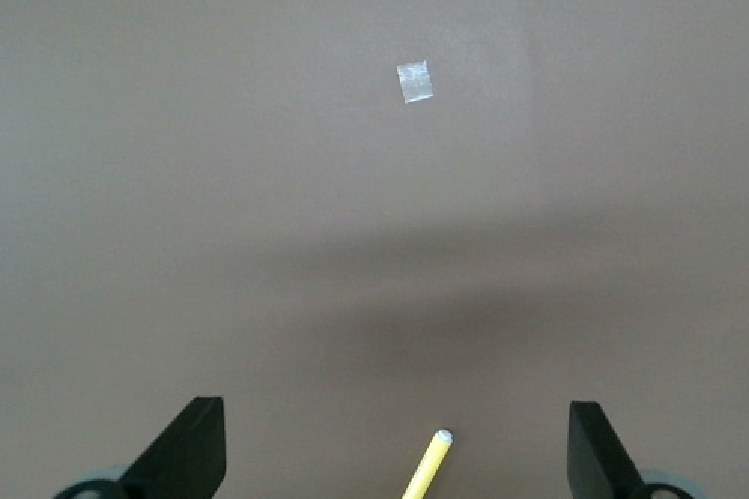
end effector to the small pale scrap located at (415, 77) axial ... 31.8 centimetres
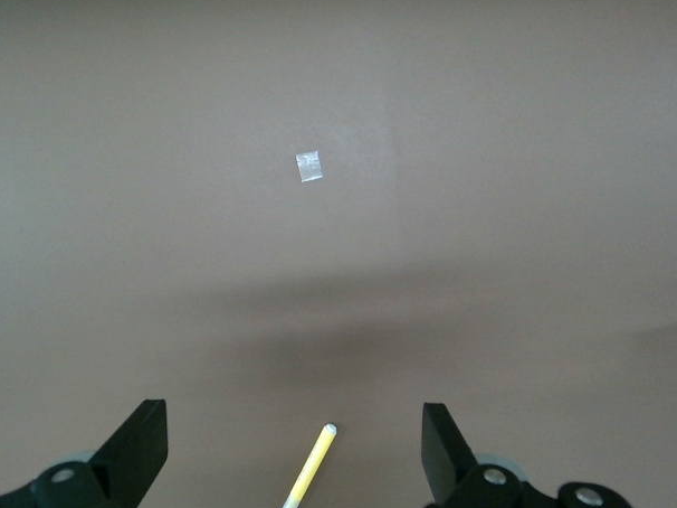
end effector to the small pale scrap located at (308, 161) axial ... 32.1 centimetres
